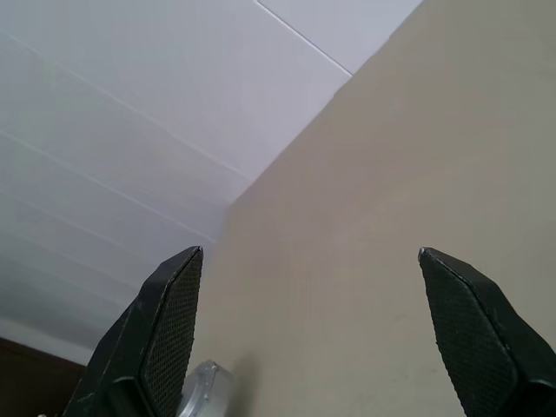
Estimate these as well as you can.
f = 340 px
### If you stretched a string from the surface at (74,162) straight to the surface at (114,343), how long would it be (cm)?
88.8 centimetres

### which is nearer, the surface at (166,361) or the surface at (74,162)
the surface at (166,361)

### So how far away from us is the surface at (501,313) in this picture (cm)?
7.2 centimetres

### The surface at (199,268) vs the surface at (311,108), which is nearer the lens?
the surface at (199,268)

